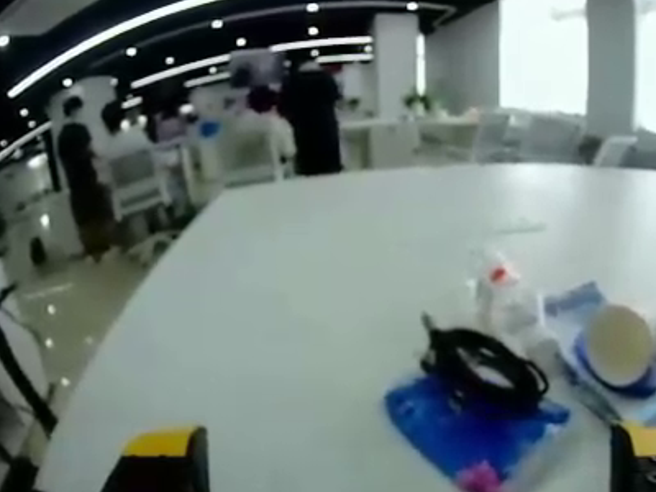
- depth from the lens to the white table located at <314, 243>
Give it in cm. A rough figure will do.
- 60 cm
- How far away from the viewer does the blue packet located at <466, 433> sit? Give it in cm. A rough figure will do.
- 21 cm
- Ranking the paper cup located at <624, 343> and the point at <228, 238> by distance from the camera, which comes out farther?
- the point at <228, 238>
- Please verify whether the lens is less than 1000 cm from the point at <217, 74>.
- yes
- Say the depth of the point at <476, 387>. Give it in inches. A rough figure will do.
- 8 in
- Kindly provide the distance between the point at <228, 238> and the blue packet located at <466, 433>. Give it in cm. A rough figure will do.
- 59 cm
